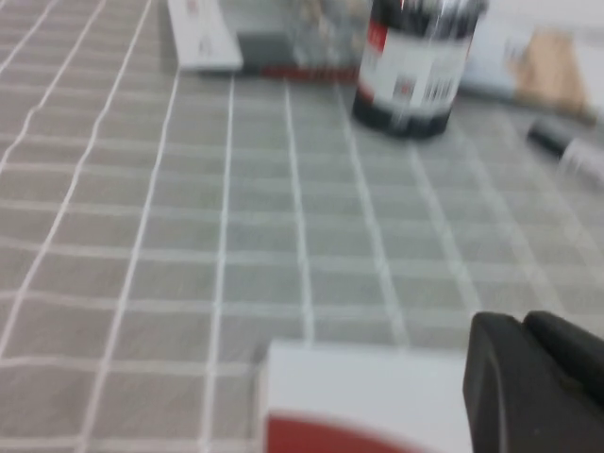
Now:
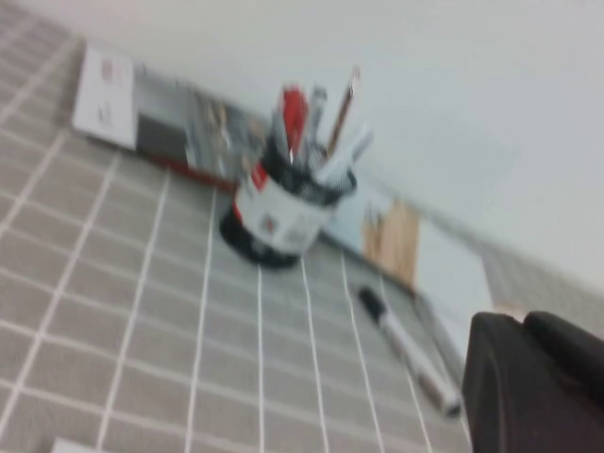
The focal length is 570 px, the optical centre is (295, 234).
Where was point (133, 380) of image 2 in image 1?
[322, 278]
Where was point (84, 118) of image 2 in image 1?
[188, 56]
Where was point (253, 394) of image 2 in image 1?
[444, 260]
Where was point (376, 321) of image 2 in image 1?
[560, 157]
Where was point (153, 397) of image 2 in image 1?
[347, 286]
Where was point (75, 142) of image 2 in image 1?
[190, 82]
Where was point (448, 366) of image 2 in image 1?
out of view
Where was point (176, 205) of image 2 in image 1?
[302, 110]
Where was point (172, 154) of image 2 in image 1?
[281, 60]
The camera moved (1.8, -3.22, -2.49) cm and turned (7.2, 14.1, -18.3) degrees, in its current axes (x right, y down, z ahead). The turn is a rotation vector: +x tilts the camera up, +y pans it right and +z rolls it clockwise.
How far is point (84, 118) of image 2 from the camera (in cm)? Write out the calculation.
In image 1: (188, 56)
Lens distortion: small
Corrected for the turn = (188, 56) rotated by (-7.2, -14.1, 18.3) degrees = (96, 74)
Shift in y = 74 - 118 = -44 px
Pixels from centre = 74 - 234 = -160 px
Depth = (focal length × move down - pixels from centre × move ahead) / shift = (570 × (-3.22) - (-160) × (-2.49)) / (-44) = (-1835.4 - 398.4) / (-44) = -2233.8 / (-44) = 50.8 cm
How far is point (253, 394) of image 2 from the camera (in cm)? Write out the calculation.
In image 1: (444, 260)
Lens distortion: small
Corrected for the turn = (444, 260) rotated by (-7.2, -14.1, 18.3) degrees = (277, 353)
Shift in y = 353 - 394 = -41 px
Pixels from centre = 353 - 234 = 119 px
Depth = (focal length × move down - pixels from centre × move ahead) / shift = (570 × (-3.22) - 119 × (-2.49)) / (-41) = (-1835.4 - (-296.31)) / (-41) = -1539.09 / (-41) = 37.5 cm
